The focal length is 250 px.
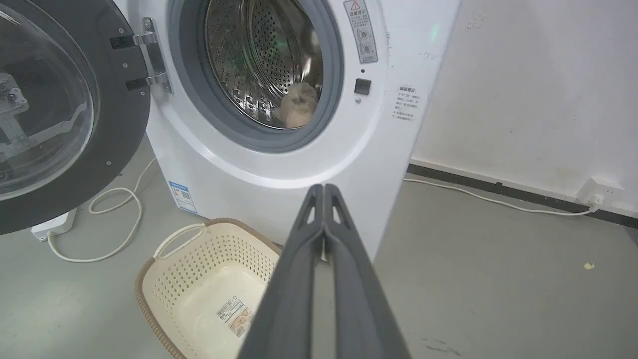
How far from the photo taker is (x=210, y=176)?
0.603 m

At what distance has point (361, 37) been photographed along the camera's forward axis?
33.3cm

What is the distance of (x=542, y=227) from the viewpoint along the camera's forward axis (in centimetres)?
80.7

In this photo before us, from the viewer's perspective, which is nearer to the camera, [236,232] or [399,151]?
[399,151]

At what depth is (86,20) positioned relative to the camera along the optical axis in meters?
0.359

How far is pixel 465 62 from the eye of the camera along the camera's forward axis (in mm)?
730

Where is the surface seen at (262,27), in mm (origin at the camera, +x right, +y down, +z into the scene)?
(-168, -460, 735)

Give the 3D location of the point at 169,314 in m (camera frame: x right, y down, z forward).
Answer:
(-0.315, 0.291, 0.505)

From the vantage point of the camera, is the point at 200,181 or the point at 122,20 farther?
the point at 200,181

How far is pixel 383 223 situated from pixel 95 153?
562 millimetres

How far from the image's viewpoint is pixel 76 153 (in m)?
0.367

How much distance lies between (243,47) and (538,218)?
116.4cm

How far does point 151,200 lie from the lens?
83.1cm

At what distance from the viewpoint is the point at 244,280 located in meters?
0.614

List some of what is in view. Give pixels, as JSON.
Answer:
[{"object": "white cable", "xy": [100, 260]}]

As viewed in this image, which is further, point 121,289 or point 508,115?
point 508,115

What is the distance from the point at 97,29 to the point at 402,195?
910 millimetres

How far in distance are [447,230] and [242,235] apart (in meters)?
0.637
